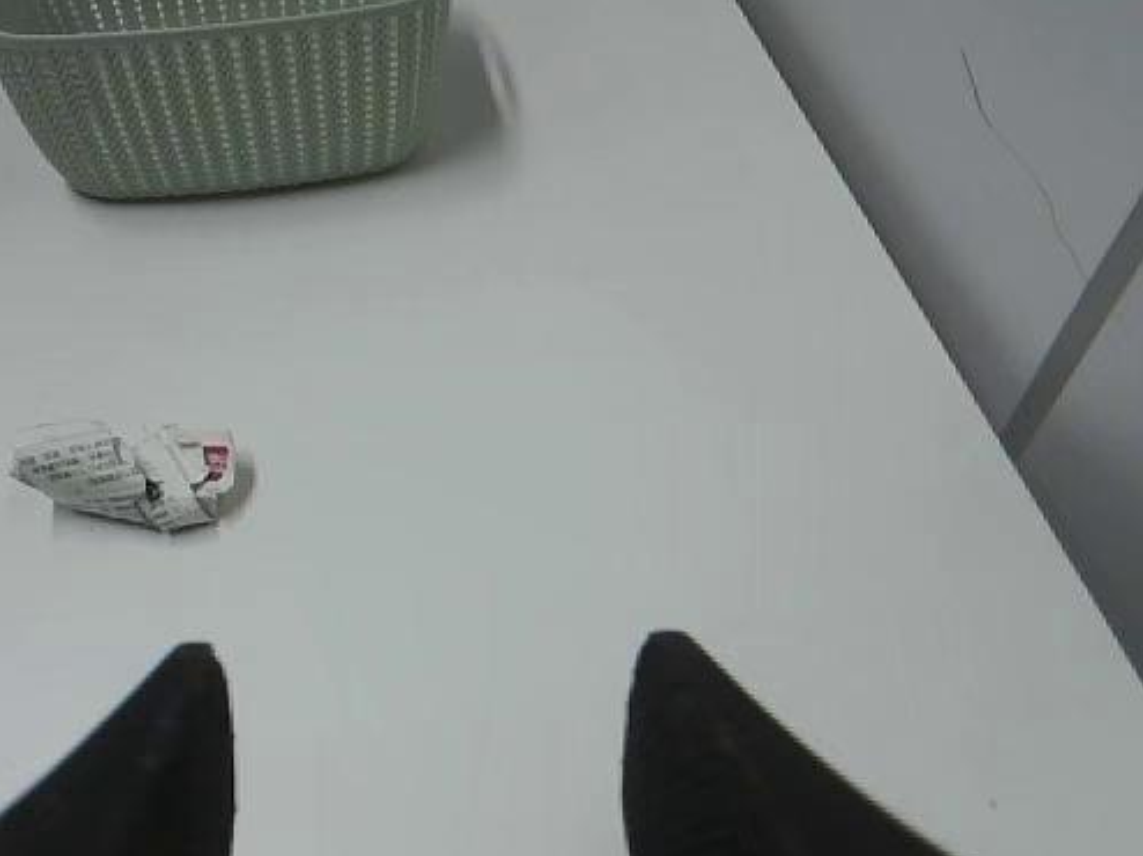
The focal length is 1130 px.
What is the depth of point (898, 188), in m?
0.53
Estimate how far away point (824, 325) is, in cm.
47.7
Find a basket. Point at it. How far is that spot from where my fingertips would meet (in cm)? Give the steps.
Where the fingertips would meet: pixel (435, 730), depth ≈ 12.1 cm
Basket: pixel (156, 89), depth ≈ 48.4 cm
Forward = object depth − fingertip depth = 48.4 − 12.1 = 36.3 cm
Right of the fingertips ≈ -12.2 cm
Down from the fingertips ≈ -19.6 cm
Total distance = √(forward² + right² + down²) = √(36.3² + (-12.2)² + (-19.6)²) = 43.0 cm
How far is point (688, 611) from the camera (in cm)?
38.9
